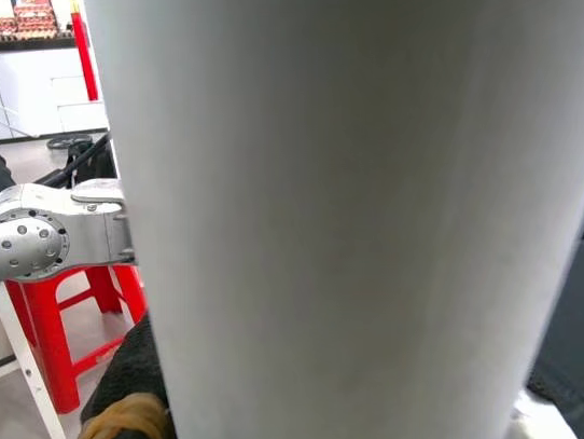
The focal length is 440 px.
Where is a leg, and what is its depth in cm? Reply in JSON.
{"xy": [347, 224], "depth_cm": 4.3}
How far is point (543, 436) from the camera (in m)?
0.06
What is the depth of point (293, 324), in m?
0.05
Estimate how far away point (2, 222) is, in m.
0.24
